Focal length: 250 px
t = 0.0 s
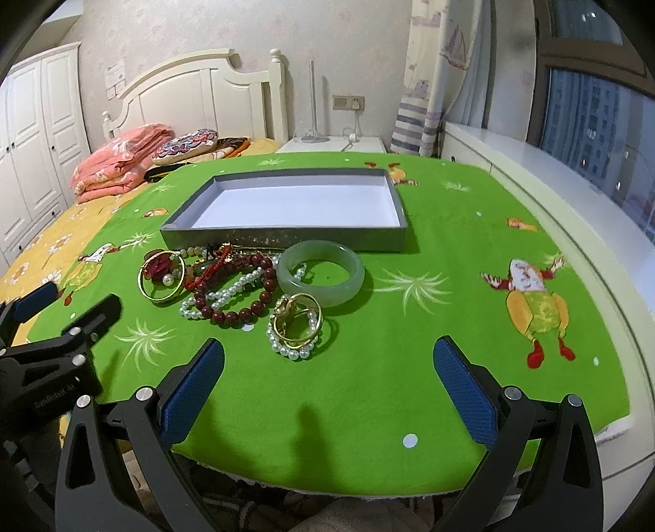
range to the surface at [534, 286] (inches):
8.5
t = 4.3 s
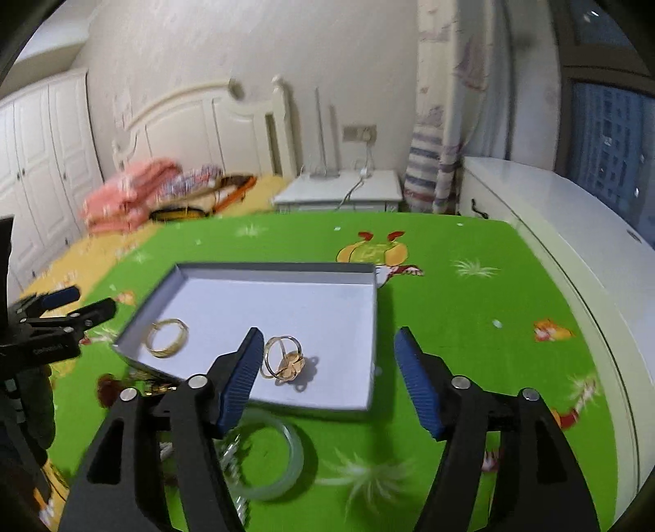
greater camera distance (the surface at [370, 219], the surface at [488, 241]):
surface at [370, 219]
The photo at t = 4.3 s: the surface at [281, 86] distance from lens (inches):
40.0
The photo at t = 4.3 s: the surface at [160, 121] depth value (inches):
45.7
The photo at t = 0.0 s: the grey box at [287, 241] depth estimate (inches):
10.2
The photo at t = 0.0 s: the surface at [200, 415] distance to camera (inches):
5.5
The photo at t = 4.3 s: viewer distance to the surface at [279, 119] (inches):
43.7
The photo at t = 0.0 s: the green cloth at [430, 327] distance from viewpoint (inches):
7.5
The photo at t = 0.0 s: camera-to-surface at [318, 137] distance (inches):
47.4
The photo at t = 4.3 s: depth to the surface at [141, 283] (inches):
14.0
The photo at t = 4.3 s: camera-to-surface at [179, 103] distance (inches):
42.6
